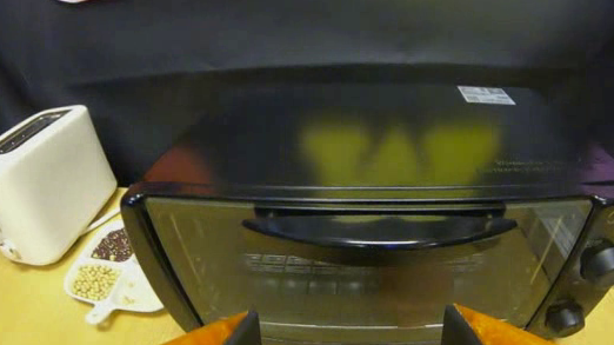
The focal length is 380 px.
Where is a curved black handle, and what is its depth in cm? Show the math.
Location: (326, 231)
Opposite edges: (258, 232), (506, 232)
Size in pixels = 506 - 258 = 248 px
Real size ~ 12.4 cm
Depth = focal length * real size / size in pixels = 380 * 12.4 / 248 = 19.0 cm
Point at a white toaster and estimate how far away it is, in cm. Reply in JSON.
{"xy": [38, 184], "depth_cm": 31.4}
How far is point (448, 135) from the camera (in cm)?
24.2
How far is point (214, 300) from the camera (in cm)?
22.6
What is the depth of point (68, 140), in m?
0.378
